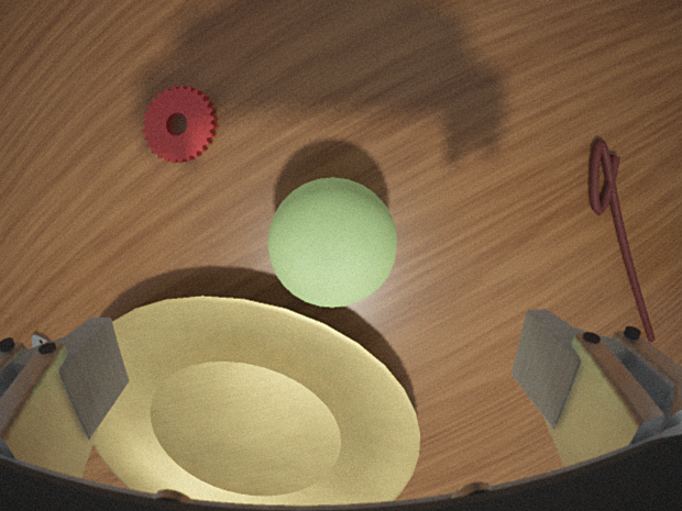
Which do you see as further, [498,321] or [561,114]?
[498,321]

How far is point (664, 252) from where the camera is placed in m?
0.204

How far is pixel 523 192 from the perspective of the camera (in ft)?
0.616

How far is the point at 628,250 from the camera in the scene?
0.637ft

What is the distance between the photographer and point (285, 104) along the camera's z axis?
170 millimetres

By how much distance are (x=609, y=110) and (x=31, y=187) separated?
0.360 meters

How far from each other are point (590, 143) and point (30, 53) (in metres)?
0.344

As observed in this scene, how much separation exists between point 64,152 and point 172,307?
11.5cm

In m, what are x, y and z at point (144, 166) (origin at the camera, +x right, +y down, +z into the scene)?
(-0.104, -0.048, 0.175)

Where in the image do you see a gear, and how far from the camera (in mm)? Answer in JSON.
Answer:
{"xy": [195, 129], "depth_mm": 164}

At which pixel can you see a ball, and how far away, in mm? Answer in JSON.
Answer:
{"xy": [332, 242], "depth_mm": 135}

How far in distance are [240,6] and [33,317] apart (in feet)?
0.806

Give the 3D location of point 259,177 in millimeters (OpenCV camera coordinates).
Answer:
(-41, -39, 181)

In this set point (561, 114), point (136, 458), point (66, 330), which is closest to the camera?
point (561, 114)

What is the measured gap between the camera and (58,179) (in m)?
0.173

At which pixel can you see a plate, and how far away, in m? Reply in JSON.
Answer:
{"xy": [254, 408], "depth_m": 0.221}

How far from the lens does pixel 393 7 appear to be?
0.511 feet

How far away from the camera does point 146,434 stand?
0.226 metres

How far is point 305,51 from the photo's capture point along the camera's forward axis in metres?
0.162

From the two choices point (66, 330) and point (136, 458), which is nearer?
point (66, 330)
